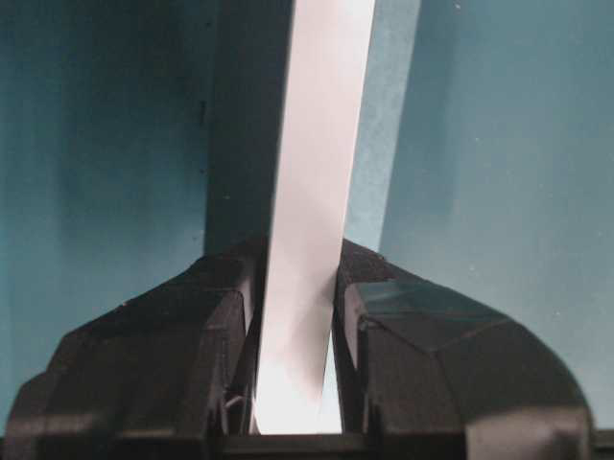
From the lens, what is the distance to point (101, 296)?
176 mm

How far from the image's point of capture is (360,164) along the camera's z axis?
6.60 inches

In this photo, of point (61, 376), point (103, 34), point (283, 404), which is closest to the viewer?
point (61, 376)

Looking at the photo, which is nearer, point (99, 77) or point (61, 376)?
point (61, 376)

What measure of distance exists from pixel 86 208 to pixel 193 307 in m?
0.07

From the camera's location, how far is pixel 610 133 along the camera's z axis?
0.557 ft

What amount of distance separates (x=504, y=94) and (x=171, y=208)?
0.316 feet

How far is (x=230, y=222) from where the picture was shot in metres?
0.17

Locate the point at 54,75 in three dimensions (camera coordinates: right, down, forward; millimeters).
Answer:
(-63, -39, 158)

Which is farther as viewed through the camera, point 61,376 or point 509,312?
point 509,312

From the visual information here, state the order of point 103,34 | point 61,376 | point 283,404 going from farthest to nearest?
point 103,34
point 283,404
point 61,376

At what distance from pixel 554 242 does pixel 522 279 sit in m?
0.01

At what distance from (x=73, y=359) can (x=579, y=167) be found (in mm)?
145

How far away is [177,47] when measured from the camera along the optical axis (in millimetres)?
157

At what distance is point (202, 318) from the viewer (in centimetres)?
10.4

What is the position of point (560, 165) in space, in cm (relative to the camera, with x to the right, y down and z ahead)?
(7.5, -1.7, 17.2)

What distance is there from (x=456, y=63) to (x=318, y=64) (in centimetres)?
6.4

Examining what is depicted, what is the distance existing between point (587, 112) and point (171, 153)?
0.12 meters

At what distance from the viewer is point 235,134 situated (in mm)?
163

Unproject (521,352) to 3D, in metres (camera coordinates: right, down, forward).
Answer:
(0.034, 0.019, 0.093)

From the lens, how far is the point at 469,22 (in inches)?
6.25

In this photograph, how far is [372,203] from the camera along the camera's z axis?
0.17 meters

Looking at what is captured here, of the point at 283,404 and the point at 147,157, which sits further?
the point at 147,157
